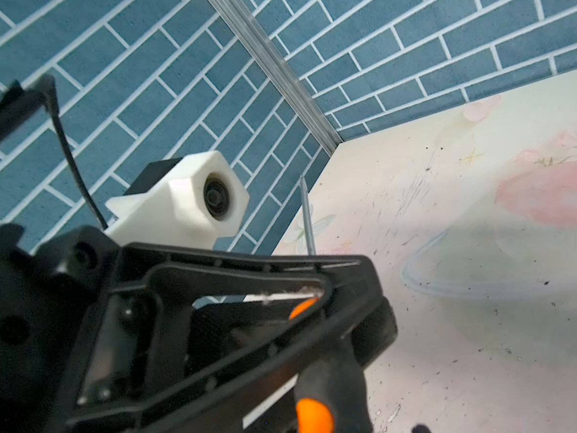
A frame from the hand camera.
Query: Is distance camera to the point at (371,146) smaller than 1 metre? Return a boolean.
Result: true
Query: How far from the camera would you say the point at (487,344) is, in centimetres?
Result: 23
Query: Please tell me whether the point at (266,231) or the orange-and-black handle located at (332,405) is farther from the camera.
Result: point at (266,231)
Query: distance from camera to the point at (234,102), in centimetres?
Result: 66
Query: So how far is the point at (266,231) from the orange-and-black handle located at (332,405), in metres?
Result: 0.61
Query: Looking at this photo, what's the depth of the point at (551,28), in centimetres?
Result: 38
